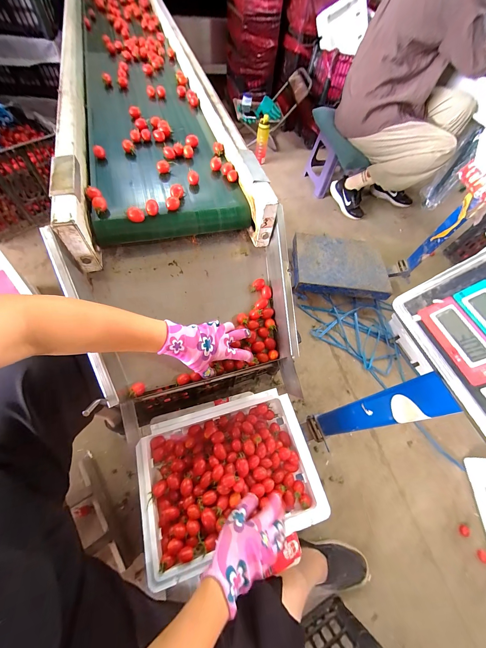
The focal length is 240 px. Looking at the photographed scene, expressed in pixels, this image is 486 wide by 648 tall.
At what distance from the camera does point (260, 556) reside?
1.188 feet

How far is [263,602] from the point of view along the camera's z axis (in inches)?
14.74

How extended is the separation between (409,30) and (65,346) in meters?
1.44

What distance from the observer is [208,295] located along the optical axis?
20.48 inches

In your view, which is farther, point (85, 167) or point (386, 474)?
point (386, 474)

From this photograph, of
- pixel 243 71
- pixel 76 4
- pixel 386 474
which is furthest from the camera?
pixel 243 71

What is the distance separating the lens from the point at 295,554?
1.550 ft

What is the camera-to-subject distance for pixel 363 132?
105.9 centimetres

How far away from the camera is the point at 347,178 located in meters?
1.21

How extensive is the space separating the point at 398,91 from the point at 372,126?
0.12 metres

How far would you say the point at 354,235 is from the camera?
1.26m

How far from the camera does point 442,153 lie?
990mm

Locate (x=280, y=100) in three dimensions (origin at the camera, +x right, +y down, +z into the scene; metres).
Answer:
(0.234, -1.409, 1.504)

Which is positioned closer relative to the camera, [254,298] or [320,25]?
[254,298]

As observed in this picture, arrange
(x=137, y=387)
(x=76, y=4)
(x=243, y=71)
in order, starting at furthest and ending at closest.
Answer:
(x=243, y=71) → (x=76, y=4) → (x=137, y=387)

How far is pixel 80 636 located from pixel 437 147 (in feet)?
5.50

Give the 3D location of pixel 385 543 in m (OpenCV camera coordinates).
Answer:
(0.392, 0.604, 0.659)

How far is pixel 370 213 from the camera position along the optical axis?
1.29 m

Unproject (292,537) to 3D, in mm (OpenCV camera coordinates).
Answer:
(101, 437, 488)

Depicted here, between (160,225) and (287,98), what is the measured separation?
1648mm

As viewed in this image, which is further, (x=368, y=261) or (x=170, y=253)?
(x=368, y=261)

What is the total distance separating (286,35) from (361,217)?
42.49 inches

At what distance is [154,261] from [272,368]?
1.697 ft
